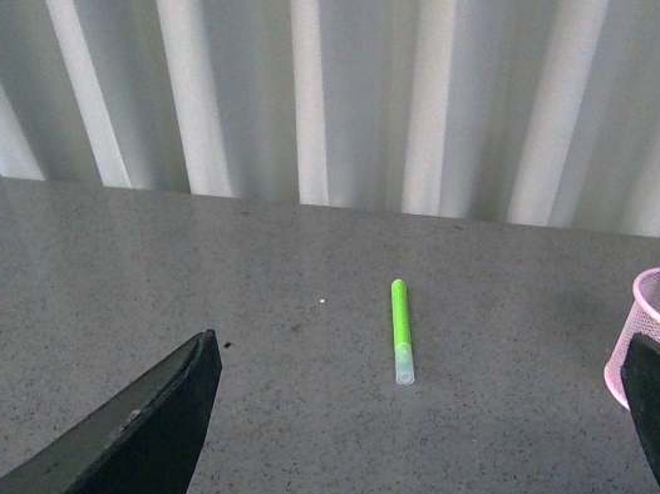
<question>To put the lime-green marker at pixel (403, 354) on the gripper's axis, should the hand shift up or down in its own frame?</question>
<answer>down</answer>
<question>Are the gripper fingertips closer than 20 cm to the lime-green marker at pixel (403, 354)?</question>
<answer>no</answer>
